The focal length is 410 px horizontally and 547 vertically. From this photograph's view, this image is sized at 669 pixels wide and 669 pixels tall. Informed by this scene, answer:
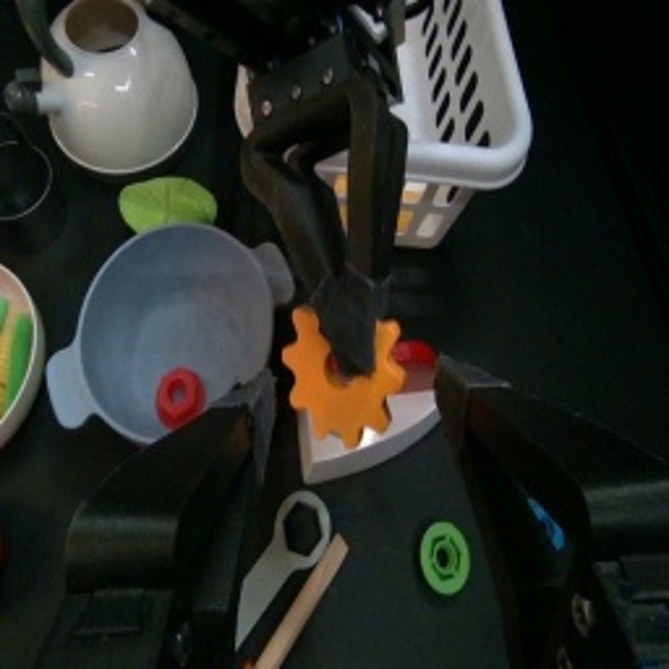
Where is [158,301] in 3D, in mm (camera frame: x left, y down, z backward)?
(129, -17, -295)

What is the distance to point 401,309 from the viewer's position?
1.121 ft

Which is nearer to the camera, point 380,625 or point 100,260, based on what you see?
point 380,625

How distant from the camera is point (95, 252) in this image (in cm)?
31.8

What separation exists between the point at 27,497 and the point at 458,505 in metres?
0.280

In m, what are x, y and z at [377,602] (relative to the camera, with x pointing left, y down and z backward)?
(-0.026, 0.129, -0.260)

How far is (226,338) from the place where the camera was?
299mm

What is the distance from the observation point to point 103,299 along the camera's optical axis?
0.856ft

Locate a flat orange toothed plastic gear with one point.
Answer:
[348,403]

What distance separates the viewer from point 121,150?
328 millimetres

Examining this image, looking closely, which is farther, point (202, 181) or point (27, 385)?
point (202, 181)

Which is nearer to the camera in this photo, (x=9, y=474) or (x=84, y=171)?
(x=9, y=474)

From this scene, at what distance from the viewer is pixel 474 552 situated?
0.280 meters

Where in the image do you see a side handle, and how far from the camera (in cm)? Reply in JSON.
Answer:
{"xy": [71, 390], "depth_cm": 23.4}

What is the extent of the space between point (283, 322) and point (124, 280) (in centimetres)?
11.3

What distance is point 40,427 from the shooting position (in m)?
0.264

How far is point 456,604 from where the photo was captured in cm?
26.7

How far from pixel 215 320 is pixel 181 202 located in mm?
76

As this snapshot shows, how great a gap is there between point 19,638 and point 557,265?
45.2 cm
